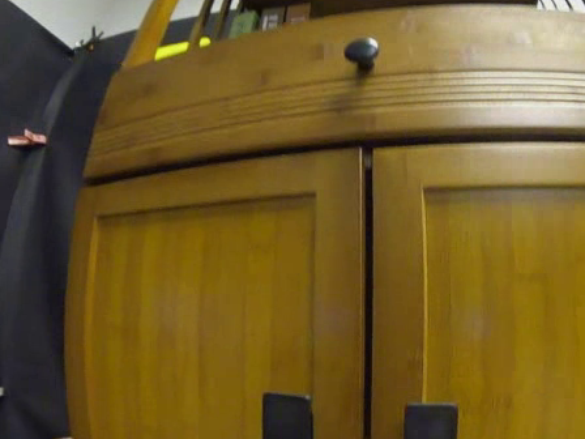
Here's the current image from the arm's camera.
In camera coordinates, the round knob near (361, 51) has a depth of 27.9 centimeters.
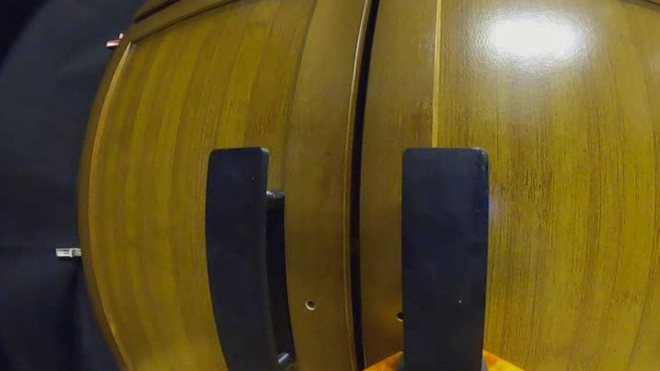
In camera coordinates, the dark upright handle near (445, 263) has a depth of 8.7 centimeters.
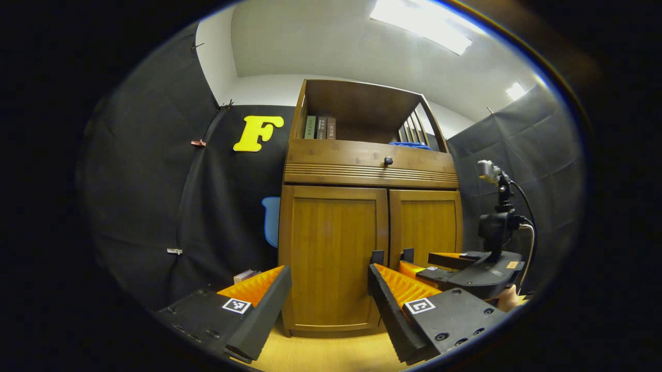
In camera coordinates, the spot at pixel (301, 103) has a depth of 56.3 centimeters.
